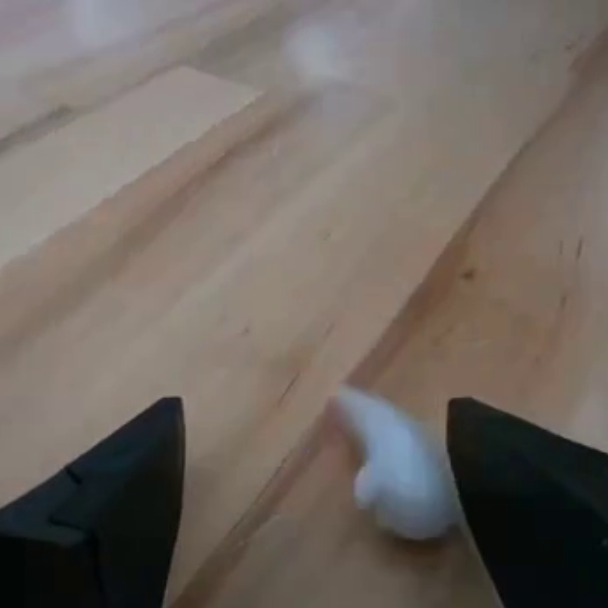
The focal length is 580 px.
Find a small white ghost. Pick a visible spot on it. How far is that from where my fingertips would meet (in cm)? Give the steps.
Where the fingertips would meet: pixel (338, 423), depth ≈ 11.0 cm
Small white ghost: pixel (405, 485), depth ≈ 10.9 cm
Ahead = object depth − fingertip depth = 10.9 − 11.0 = -0.1 cm
Right of the fingertips ≈ 1.3 cm
Down from the fingertips ≈ 1.2 cm
Total distance = √(ahead² + right² + down²) = √((-0.1)² + 1.3² + 1.2²) = 1.8 cm
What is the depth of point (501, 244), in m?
0.170
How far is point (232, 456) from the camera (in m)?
0.122
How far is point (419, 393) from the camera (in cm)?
13.4
